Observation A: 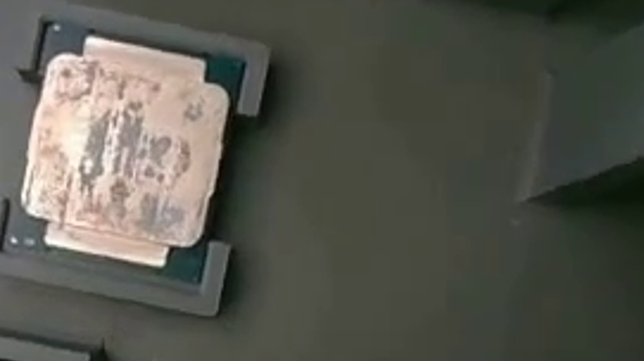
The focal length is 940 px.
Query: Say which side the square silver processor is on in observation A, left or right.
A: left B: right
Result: A
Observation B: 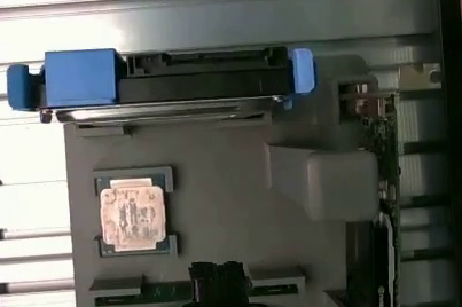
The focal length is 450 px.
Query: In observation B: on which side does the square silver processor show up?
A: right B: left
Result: B
